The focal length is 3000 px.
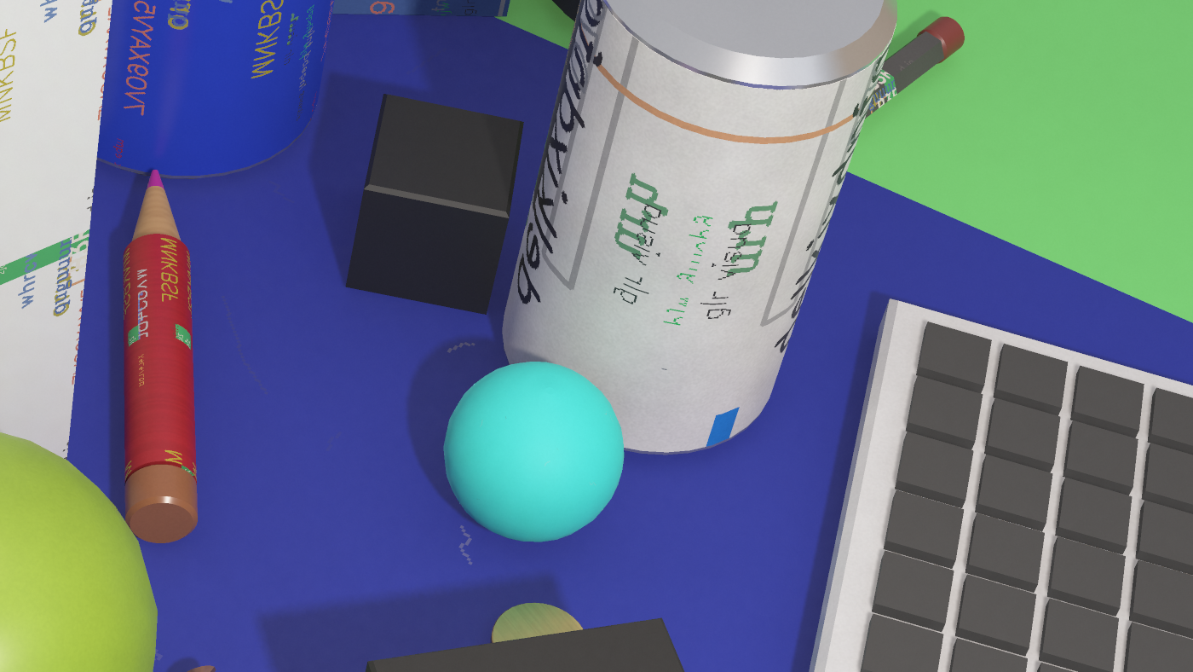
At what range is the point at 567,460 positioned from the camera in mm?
645

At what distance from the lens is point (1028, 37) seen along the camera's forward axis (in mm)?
835

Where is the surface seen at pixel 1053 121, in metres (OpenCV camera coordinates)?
(0.124, -0.058, 0.812)

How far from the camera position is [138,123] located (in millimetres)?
712

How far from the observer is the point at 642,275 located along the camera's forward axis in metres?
0.652

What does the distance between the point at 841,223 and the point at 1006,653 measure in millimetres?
151

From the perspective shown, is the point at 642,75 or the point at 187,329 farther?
the point at 187,329

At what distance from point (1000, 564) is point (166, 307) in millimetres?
196

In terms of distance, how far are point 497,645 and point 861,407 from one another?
171 millimetres

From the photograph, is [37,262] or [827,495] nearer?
[37,262]

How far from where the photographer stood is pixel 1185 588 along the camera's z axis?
67.6cm

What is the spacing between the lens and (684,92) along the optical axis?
61.5cm

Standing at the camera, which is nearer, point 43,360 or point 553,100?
point 43,360

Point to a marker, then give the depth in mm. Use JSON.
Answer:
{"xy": [158, 376], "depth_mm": 663}

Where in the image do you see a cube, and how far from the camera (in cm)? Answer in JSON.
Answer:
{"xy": [435, 204], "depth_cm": 69.3}

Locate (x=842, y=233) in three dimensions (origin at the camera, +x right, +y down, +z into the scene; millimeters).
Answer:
(62, -26, 762)

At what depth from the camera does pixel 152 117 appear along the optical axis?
27.94 inches

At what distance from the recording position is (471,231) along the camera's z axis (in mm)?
698

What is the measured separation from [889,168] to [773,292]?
0.434 feet
